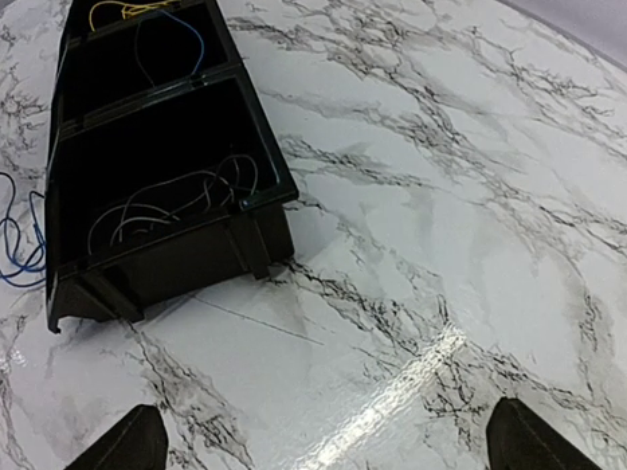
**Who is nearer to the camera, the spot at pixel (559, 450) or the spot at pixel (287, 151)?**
the spot at pixel (559, 450)

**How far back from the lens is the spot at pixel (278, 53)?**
approximately 43.0 centimeters

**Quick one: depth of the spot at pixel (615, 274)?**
approximately 27.8 centimeters

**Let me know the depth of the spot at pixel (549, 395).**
approximately 24.4 centimeters

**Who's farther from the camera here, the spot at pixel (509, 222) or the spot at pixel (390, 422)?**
the spot at pixel (509, 222)

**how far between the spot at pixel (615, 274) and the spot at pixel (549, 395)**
approximately 10.3 centimeters

